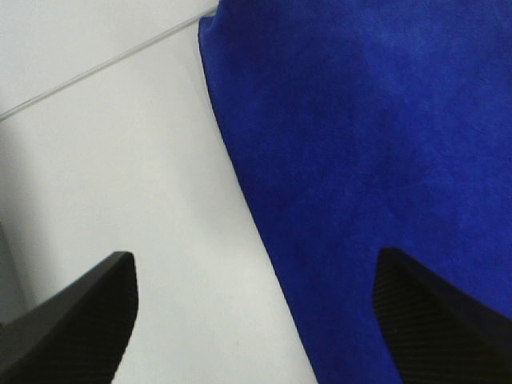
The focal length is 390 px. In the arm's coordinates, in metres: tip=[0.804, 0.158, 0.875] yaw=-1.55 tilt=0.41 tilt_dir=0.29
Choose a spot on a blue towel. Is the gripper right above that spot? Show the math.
Blue towel: pixel (363, 111)
Spot straight below the gripper: (274, 228)
Offset right in the picture ~ 0.059 m
Offset up in the picture ~ 0.081 m
Picture right, in the arm's axes = (cos(yaw), sin(yaw)) = (cos(-1.55), sin(-1.55)) = (0.021, -1.000)
Picture up, in the arm's axes = (-sin(yaw), cos(yaw)) = (1.000, 0.021)
Move = offset right * picture right + offset up * picture up = 0.059 * (0.021, -1.000) + 0.081 * (1.000, 0.021) = (0.082, -0.057) m
Target = tip + move = (0.804, 0.158) + (0.082, -0.057) = (0.886, 0.101) m
Distance to move = sqrt(0.082**2 + (-0.057)**2) = 0.100 m
Lined up (within 0.02 m)? 0.100 >= 0.02, so no
